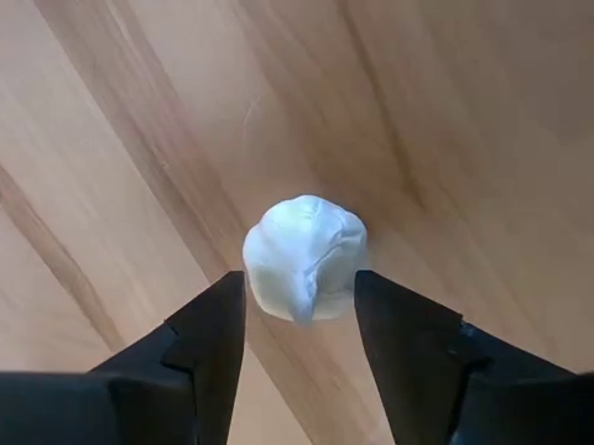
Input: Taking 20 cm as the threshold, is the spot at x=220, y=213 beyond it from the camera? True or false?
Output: false
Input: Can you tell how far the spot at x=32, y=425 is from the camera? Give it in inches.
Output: approximately 1.3 in
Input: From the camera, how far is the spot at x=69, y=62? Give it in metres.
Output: approximately 0.106 m
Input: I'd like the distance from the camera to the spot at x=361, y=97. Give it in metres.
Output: approximately 0.111 m
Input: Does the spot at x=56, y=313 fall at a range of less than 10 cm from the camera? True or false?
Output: false
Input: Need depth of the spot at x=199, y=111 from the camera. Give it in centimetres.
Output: approximately 11.2 cm
